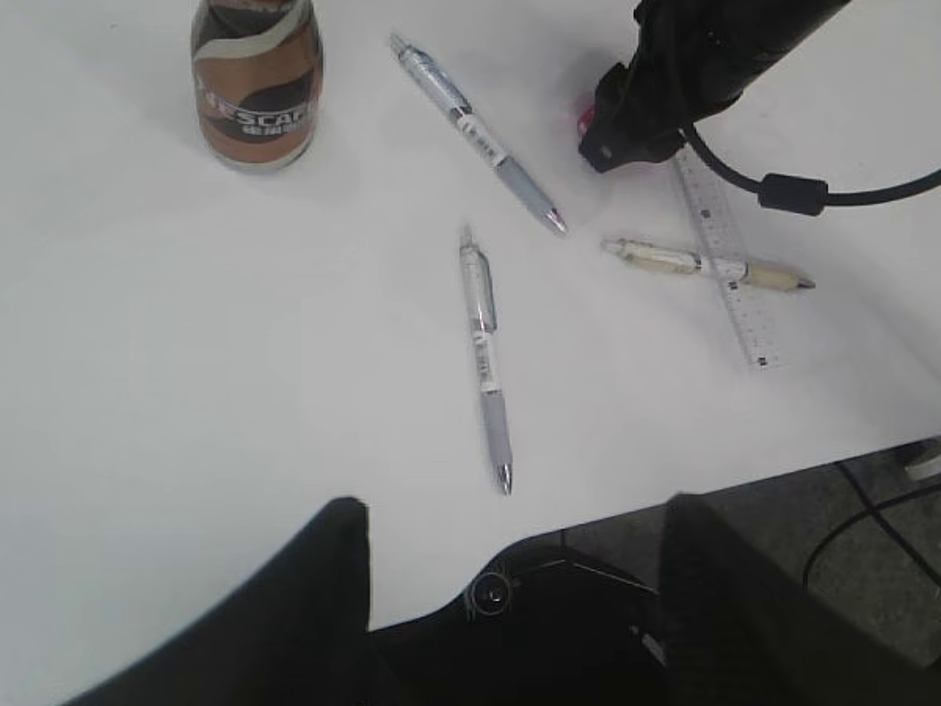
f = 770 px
<question>How far does the hand need to go straight ahead to be even with the coffee bottle? No need to be exact. Tell me briefly.</question>
<answer>23 cm ahead.</answer>
<question>What planar nudge makes the fingers point straight at the coffee bottle? No need to be exact. Tell me briefly.</question>
<answer>Shift it 10 cm left and 7 cm up.</answer>
